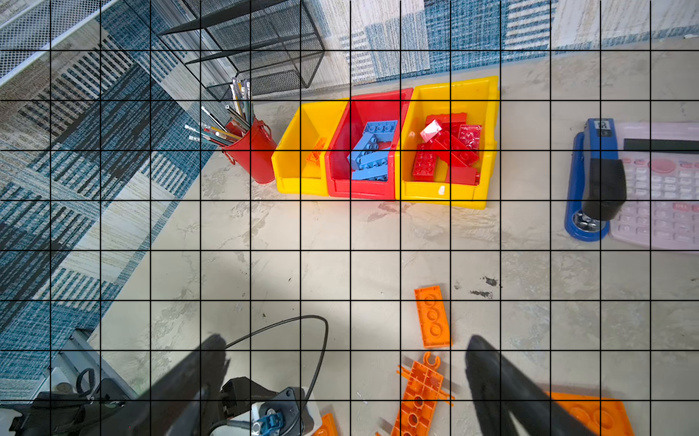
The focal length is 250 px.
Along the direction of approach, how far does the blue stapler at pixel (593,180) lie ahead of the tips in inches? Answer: about 7.1 inches
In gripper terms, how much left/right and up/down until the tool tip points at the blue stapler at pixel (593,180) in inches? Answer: right: 10.3 inches, up: 0.1 inches
